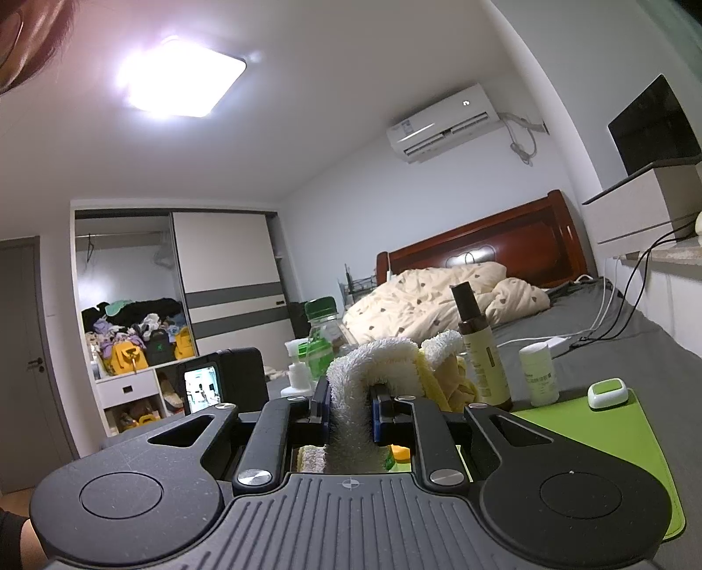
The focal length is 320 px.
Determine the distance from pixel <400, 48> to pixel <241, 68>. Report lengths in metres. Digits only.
0.9
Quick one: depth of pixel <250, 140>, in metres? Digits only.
2.0
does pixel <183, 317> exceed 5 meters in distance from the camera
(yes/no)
No
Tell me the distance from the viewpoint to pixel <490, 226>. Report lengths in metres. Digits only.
2.0
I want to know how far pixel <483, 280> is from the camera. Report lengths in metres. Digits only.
1.4
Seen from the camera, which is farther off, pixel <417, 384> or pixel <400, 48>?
pixel <400, 48>
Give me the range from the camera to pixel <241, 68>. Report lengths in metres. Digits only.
1.2
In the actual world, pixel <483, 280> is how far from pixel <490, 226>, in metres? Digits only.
0.8
